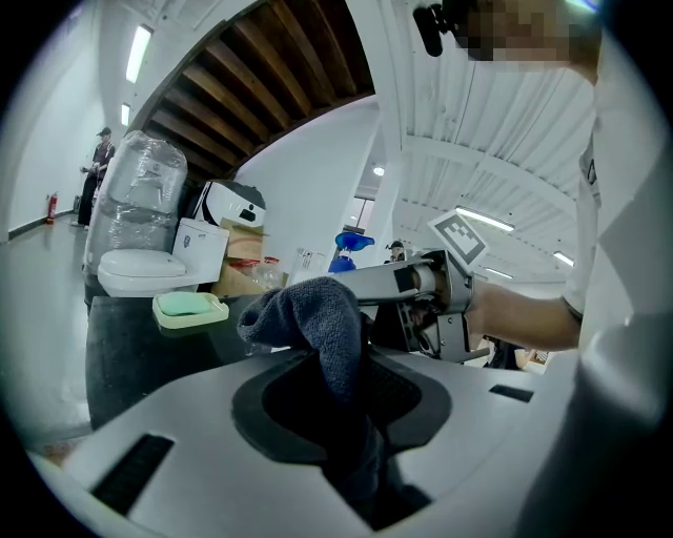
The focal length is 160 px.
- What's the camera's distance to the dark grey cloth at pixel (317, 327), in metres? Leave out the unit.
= 0.087
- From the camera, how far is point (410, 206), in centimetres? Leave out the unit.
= 337.9
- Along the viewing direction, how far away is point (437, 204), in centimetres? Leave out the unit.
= 292.2
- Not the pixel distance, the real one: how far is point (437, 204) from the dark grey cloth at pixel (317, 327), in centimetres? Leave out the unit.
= 384.3
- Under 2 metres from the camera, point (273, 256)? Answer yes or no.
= Yes
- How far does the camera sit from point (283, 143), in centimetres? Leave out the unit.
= 152.0
